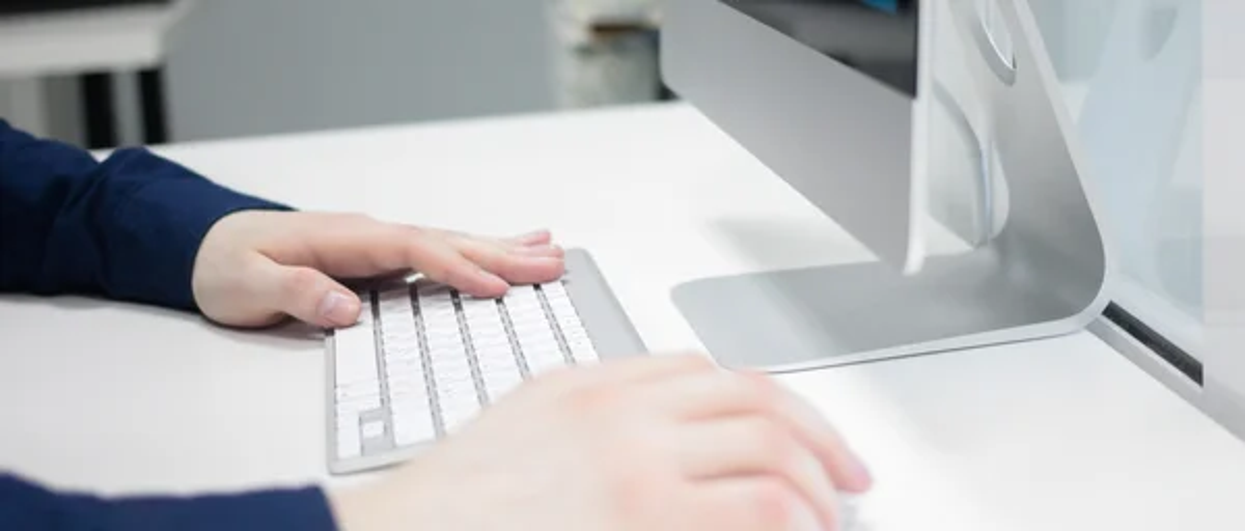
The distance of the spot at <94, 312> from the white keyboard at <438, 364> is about 219 mm.
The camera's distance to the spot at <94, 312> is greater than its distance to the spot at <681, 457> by 305 mm.
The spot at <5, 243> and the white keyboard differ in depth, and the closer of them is the white keyboard.
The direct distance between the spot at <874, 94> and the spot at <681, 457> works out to 183 mm.
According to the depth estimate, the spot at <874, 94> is 857 mm from the camera.
